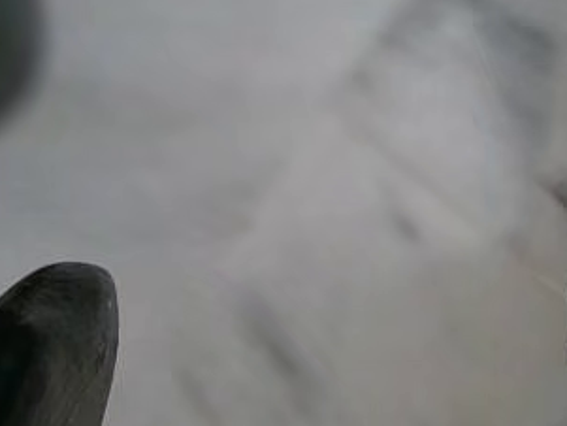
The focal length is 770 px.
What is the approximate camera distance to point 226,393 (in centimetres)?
68.4

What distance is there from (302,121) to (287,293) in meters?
0.171

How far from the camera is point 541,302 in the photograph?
780 mm

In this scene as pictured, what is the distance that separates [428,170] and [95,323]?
27.83 inches

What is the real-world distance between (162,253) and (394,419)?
26.3cm

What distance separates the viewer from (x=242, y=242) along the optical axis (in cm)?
71.7

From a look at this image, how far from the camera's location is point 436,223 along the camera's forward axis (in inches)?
29.97

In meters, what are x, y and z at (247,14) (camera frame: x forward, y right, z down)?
(0.786, -0.039, -0.203)

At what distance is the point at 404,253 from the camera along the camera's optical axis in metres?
0.746

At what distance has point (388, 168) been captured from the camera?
2.503 feet

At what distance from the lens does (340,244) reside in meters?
0.734

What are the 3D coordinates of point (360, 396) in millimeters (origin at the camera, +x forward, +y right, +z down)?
(707, 69, 169)

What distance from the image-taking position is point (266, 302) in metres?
0.708

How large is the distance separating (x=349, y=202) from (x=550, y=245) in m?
0.217

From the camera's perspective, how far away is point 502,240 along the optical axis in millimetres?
777

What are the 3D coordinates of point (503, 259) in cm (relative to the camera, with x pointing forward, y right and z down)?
(77.4, 21.6, 4.6)
